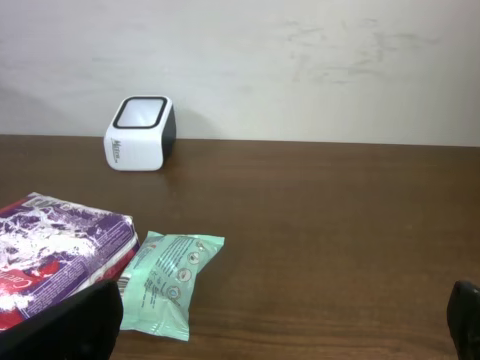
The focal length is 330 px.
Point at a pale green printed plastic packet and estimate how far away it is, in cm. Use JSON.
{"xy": [156, 283], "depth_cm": 26.1}
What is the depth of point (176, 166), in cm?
53.8
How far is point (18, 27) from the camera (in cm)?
54.9
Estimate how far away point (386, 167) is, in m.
0.54
